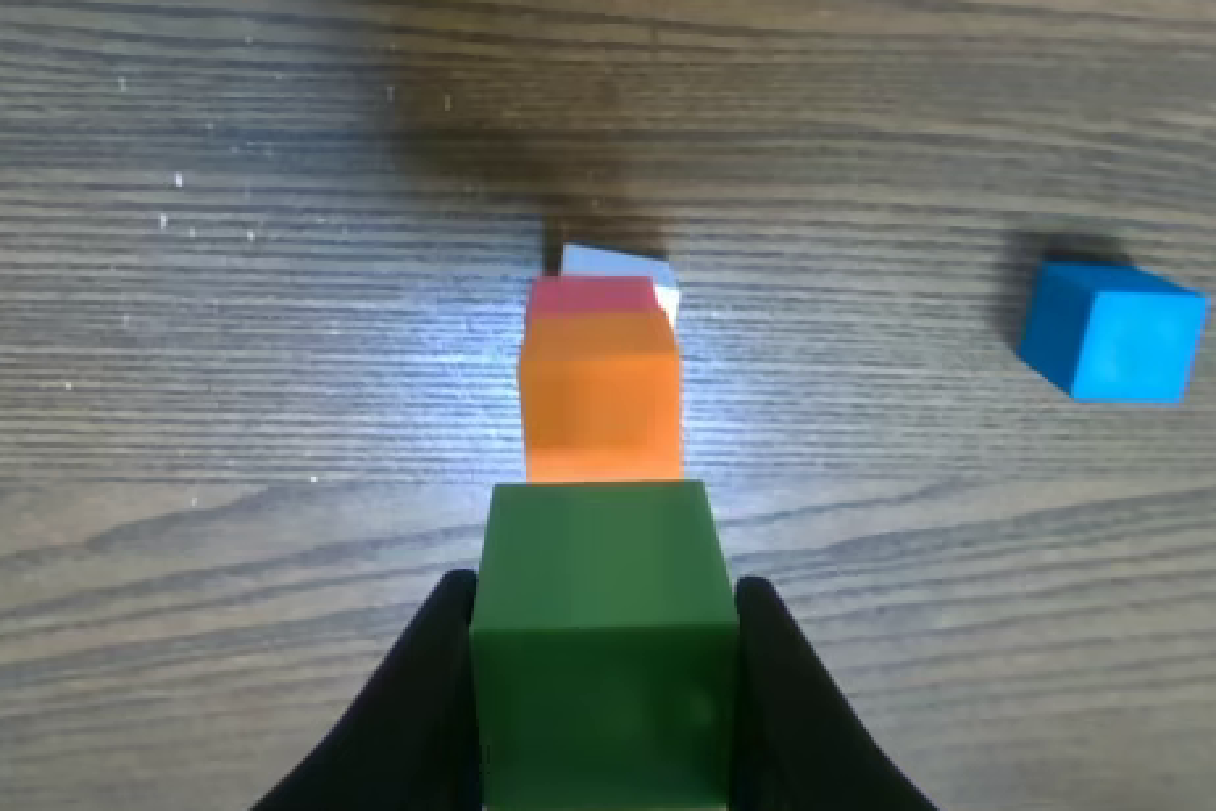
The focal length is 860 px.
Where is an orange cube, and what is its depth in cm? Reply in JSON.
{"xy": [604, 391], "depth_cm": 14.4}
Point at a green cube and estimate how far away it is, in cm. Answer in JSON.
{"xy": [593, 641], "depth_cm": 8.4}
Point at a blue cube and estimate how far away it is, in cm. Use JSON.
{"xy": [1114, 330], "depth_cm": 19.1}
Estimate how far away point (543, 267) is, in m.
0.210
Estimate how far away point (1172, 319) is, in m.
0.190
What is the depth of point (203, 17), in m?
0.190
